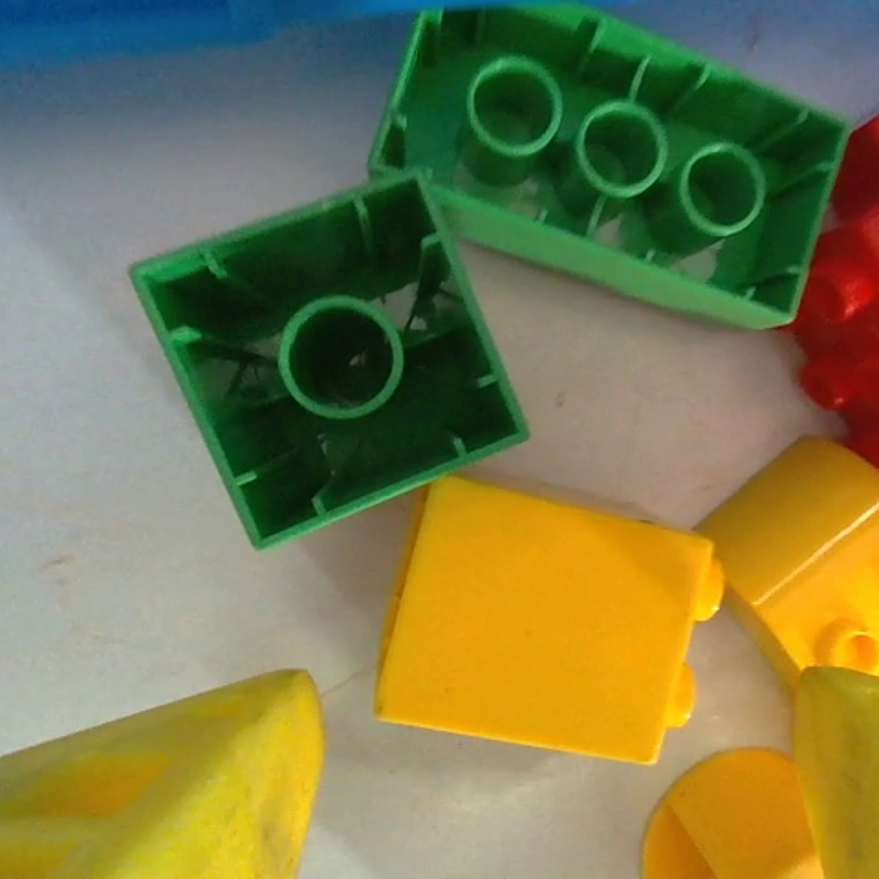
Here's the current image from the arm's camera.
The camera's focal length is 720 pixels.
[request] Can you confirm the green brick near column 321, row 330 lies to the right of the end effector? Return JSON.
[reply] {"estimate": false}
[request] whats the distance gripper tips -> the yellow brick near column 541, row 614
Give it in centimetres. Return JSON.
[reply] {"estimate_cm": 1.3}
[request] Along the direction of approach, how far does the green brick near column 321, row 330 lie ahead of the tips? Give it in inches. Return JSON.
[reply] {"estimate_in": 0.6}
